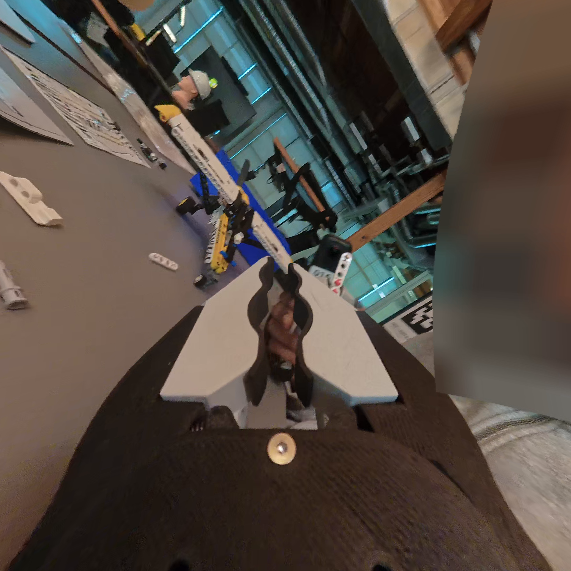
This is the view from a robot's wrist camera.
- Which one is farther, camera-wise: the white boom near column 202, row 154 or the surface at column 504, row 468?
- the white boom near column 202, row 154
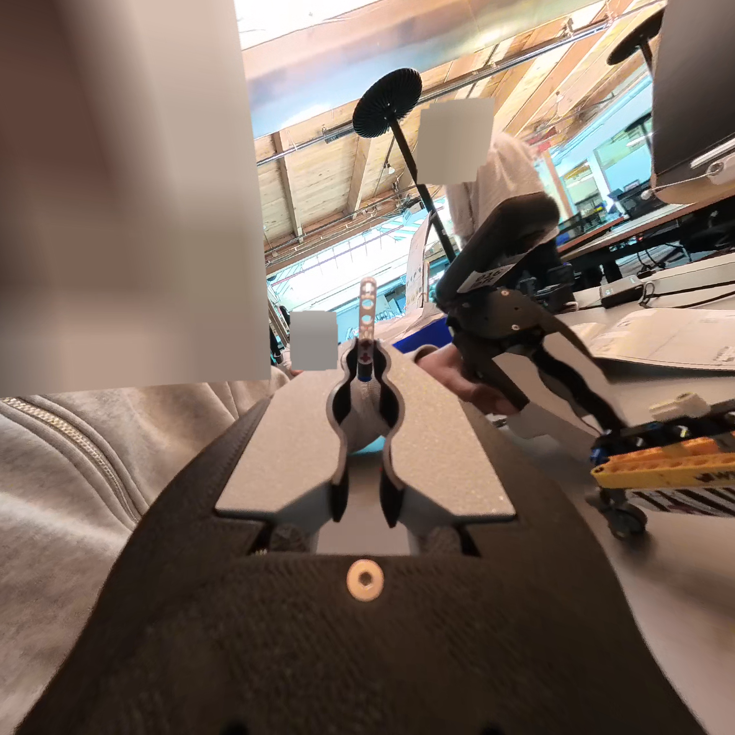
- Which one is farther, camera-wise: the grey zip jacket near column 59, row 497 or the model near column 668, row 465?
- the grey zip jacket
